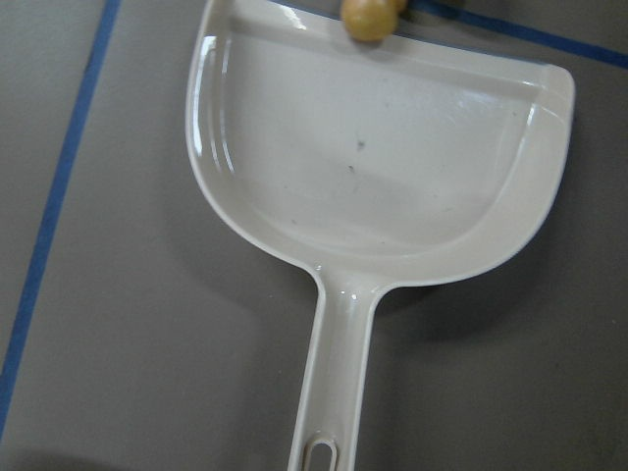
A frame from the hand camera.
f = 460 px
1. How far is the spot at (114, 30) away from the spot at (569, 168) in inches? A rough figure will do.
Approx. 12 inches.
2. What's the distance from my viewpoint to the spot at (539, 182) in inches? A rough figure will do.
Approx. 11 inches.
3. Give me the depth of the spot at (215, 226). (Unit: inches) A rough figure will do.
Approx. 12 inches.
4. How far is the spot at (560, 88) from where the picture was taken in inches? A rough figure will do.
Approx. 12 inches.
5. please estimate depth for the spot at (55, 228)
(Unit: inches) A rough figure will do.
Approx. 11 inches.
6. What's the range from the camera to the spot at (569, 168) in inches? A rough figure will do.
Approx. 12 inches.
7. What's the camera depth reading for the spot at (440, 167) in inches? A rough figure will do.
Approx. 12 inches.
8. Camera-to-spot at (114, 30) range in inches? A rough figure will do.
Approx. 12 inches.
